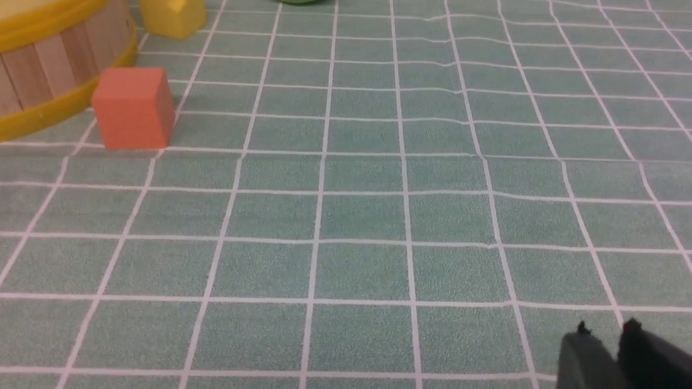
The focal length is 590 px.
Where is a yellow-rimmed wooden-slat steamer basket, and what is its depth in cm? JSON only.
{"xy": [23, 63], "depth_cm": 33.6}
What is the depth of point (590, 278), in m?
0.290
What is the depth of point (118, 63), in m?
0.400
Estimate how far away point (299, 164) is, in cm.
34.6
